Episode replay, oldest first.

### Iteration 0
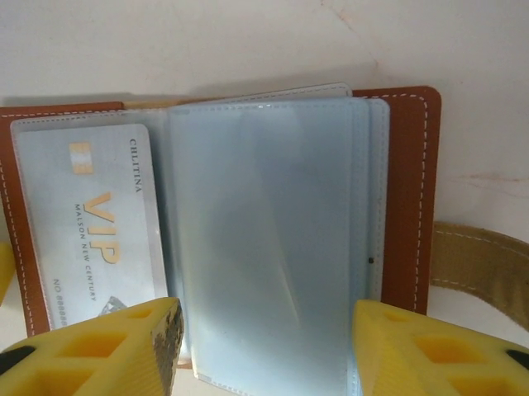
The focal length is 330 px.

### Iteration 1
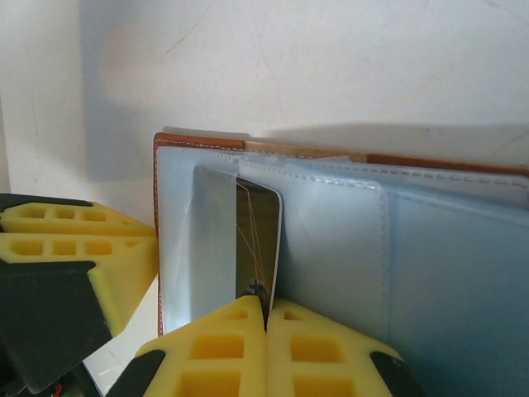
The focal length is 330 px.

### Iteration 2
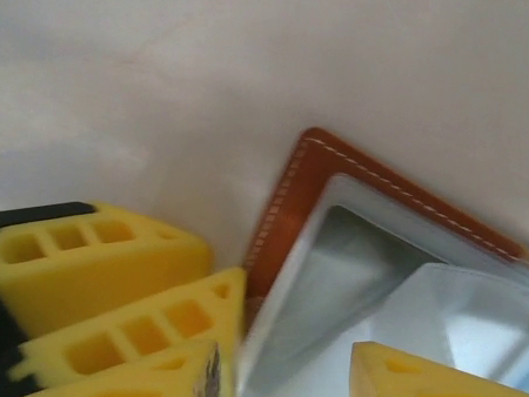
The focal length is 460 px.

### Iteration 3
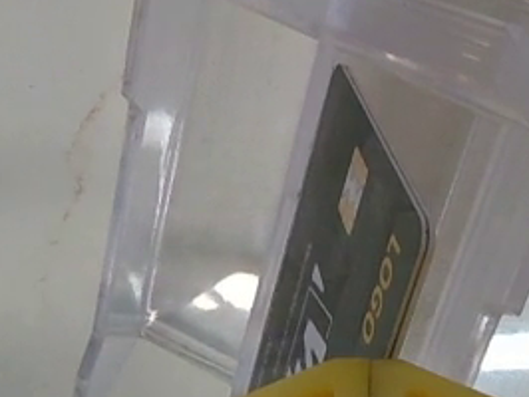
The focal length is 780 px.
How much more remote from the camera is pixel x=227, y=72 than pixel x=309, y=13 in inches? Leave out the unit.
1.1
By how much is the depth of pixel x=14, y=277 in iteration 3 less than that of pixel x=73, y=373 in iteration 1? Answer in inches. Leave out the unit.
2.5
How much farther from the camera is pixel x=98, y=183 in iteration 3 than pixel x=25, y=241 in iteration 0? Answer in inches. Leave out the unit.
2.4
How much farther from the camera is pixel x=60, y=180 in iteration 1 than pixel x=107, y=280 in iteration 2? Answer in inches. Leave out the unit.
5.9
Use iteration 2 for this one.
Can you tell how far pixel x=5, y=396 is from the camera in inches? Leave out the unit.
3.4
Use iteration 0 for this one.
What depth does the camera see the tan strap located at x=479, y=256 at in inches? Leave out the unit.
3.8
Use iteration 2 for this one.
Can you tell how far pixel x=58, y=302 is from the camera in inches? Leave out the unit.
4.7
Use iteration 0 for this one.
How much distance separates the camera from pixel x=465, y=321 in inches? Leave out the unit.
4.2
